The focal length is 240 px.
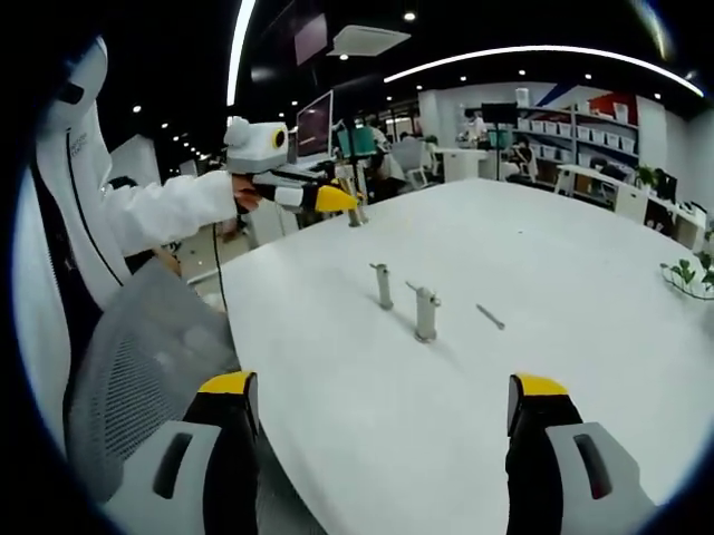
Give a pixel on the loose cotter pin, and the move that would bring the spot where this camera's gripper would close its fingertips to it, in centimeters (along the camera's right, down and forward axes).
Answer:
(488, 315), offset (14.4, -0.7, 14.5)

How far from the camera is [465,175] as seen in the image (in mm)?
3093

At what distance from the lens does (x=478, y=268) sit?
0.366m

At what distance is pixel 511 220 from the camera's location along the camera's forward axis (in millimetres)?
530

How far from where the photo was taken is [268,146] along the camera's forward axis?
23.5 cm

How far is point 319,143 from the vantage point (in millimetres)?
730

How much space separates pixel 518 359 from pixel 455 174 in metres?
3.554

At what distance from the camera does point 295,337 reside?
28.8 cm

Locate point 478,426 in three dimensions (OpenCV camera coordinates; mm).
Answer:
(92, 133, 157)

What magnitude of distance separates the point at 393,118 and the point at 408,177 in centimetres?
372.4

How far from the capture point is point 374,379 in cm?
22.2

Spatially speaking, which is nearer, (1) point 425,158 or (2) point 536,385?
(2) point 536,385

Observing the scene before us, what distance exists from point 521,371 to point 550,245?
1.122 ft

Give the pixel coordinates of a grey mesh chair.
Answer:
(144, 369)

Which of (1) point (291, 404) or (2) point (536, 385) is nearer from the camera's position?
(2) point (536, 385)

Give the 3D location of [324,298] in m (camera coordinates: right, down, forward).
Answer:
(-0.073, 0.039, 0.356)

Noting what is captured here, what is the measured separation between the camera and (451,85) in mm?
4324

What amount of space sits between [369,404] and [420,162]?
333.2 centimetres

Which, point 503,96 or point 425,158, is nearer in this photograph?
point 425,158
